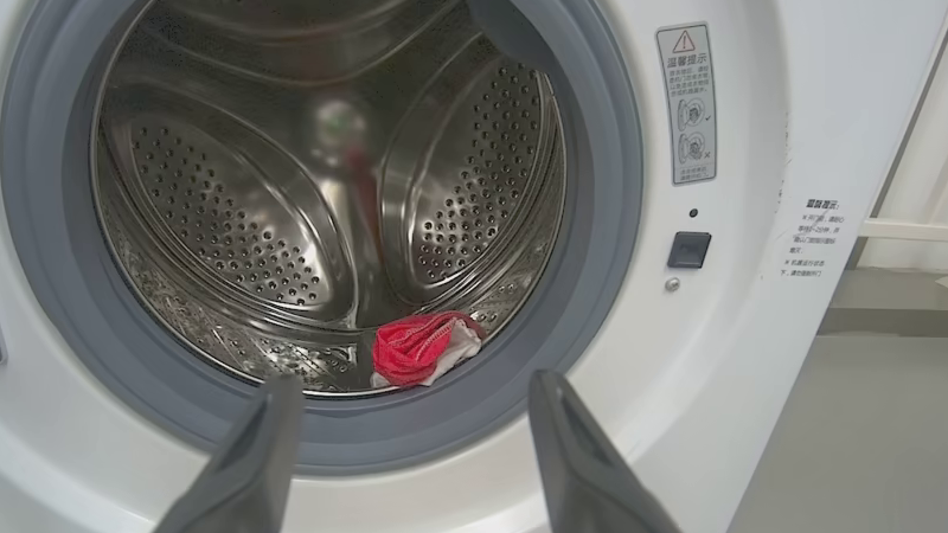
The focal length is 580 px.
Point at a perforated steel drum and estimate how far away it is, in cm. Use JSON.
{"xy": [410, 200], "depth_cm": 61.9}
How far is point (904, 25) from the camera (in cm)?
26.1
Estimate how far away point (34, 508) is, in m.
0.329
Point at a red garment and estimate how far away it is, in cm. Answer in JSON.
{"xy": [410, 346], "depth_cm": 40.5}
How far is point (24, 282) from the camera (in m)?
0.285
